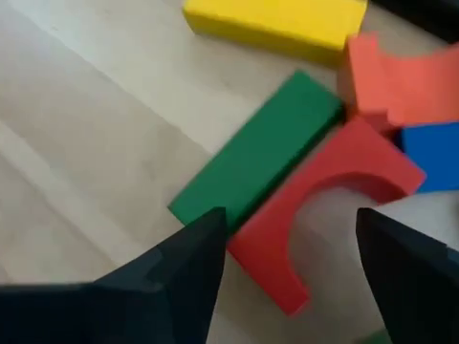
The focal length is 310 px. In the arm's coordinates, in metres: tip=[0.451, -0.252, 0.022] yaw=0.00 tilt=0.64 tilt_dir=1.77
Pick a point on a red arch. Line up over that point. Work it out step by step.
Red arch: pixel (281, 204)
Going straight down, the gripper lands at: (295, 227)
Gap right in the picture ≈ -0.004 m
Gap up in the picture ≈ 0.007 m
Picture right, in the arm's axes = (cos(yaw), sin(yaw)) = (cos(0.00), sin(0.00)) = (1.000, 0.000)
Picture up, in the arm's axes = (-sin(yaw), cos(yaw)) = (0.000, 1.000)
Move = gap right × picture right + gap up × picture up = -0.004 × (1.000, 0.000) + 0.007 × (0.000, 1.000) = (-0.004, 0.007) m
New position = tip + move = (0.451, -0.252) + (-0.004, 0.007) = (0.447, -0.245) m
Length of the move = √((-0.004)² + 0.007²) = 0.008 m
Lined up already (within 0.02 m)? 0.008 < 0.02, so yes
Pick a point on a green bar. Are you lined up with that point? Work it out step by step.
Green bar: pixel (259, 162)
Going straight down, the gripper lands at: (295, 227)
Gap right in the picture ≈ -0.014 m
Gap up in the picture ≈ 0.025 m
Picture right, in the arm's axes = (cos(yaw), sin(yaw)) = (cos(0.00), sin(0.00)) = (1.000, 0.000)
Picture up, in the arm's axes = (-sin(yaw), cos(yaw)) = (0.000, 1.000)
Move = gap right × picture right + gap up × picture up = -0.014 × (1.000, 0.000) + 0.025 × (0.000, 1.000) = (-0.014, 0.025) m
New position = tip + move = (0.451, -0.252) + (-0.014, 0.025) = (0.437, -0.227) m
Length of the move = √((-0.014)² + 0.025²) = 0.029 m
Lined up (within 0.02 m)? 0.029 ≥ 0.02, so no
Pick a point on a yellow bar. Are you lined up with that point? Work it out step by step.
Yellow bar: pixel (273, 20)
Going straight down, the gripper lands at: (295, 227)
Gap right in the picture ≈ -0.007 m
Gap up in the picture ≈ 0.086 m
Picture right, in the arm's axes = (cos(yaw), sin(yaw)) = (cos(0.00), sin(0.00)) = (1.000, 0.000)
Picture up, in the arm's axes = (-sin(yaw), cos(yaw)) = (0.000, 1.000)
Move = gap right × picture right + gap up × picture up = -0.007 × (1.000, 0.000) + 0.086 × (0.000, 1.000) = (-0.007, 0.086) m
New position = tip + move = (0.451, -0.252) + (-0.007, 0.086) = (0.444, -0.166) m
Length of the move = √((-0.007)² + 0.086²) = 0.086 m
Lined up (within 0.02 m)? 0.086 ≥ 0.02, so no
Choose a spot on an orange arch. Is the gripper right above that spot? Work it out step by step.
Orange arch: pixel (446, 71)
Going straight down, the gripper lands at: (295, 227)
Gap right in the picture ≈ 0.057 m
Gap up in the picture ≈ 0.058 m
Picture right, in the arm's axes = (cos(yaw), sin(yaw)) = (cos(0.00), sin(0.00)) = (1.000, 0.000)
Picture up, in the arm's axes = (-sin(yaw), cos(yaw)) = (0.000, 1.000)
Move = gap right × picture right + gap up × picture up = 0.057 × (1.000, 0.000) + 0.058 × (0.000, 1.000) = (0.057, 0.058) m
New position = tip + move = (0.451, -0.252) + (0.057, 0.058) = (0.508, -0.194) m
Length of the move = √(0.057² + 0.058²) = 0.081 m
Lined up (within 0.02 m)? 0.081 ≥ 0.02, so no
